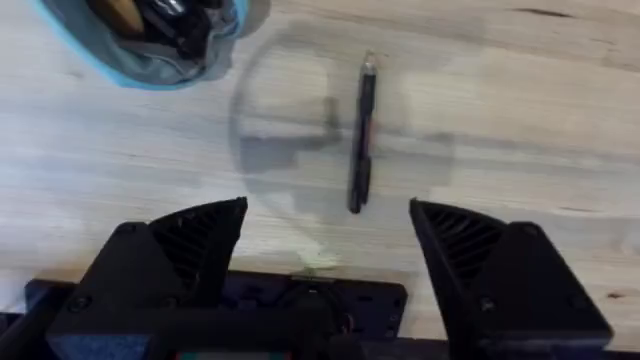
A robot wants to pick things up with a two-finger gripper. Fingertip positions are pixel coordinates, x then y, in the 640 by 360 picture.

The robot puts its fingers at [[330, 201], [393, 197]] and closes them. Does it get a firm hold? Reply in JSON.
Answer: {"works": false, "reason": "off_balance"}

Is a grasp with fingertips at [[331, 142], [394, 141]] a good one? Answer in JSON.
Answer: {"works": true}

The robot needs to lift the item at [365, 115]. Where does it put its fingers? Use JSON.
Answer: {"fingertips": [[345, 143], [383, 144]]}

